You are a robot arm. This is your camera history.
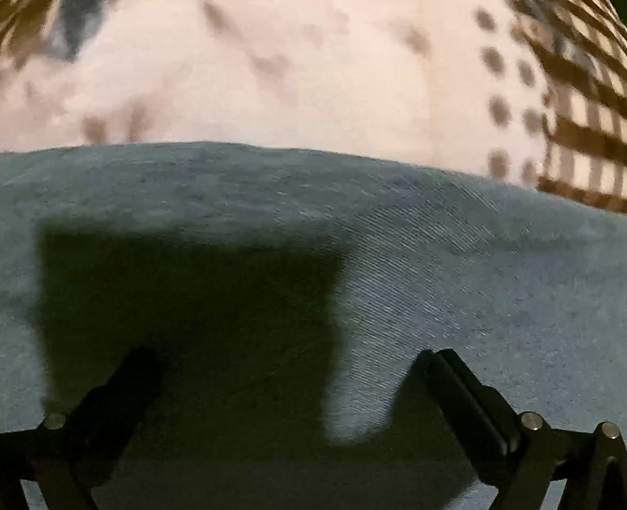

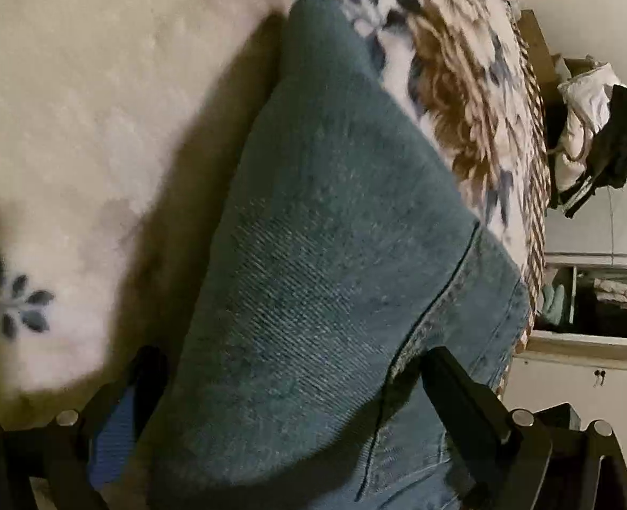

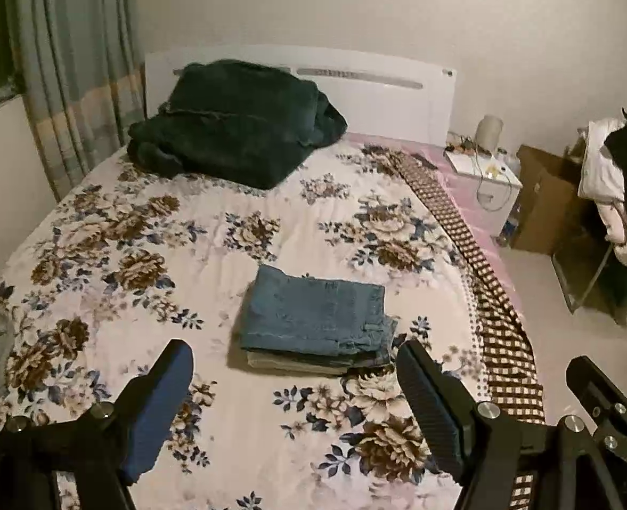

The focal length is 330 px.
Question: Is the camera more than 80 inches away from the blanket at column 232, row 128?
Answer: No

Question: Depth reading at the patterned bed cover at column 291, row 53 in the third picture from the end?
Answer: ~4.7 inches

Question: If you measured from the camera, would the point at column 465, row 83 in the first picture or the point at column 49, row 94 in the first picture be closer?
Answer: The point at column 49, row 94 in the first picture

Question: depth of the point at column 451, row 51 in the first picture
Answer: ~5.3 inches

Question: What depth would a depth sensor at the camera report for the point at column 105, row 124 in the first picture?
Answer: ~4.3 inches

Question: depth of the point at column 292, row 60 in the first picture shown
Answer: ~4.7 inches

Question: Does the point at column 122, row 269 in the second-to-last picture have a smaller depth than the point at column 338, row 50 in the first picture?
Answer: Yes

